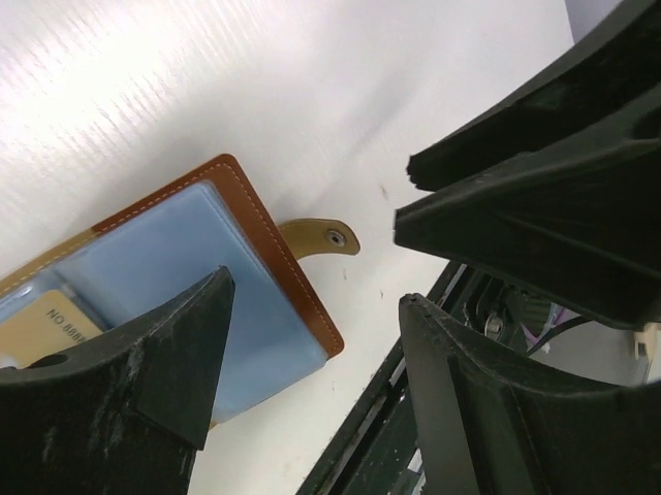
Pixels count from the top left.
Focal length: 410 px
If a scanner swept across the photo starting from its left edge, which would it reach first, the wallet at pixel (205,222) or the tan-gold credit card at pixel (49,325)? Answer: the tan-gold credit card
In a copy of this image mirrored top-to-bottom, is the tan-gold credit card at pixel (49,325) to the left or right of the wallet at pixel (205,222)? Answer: left
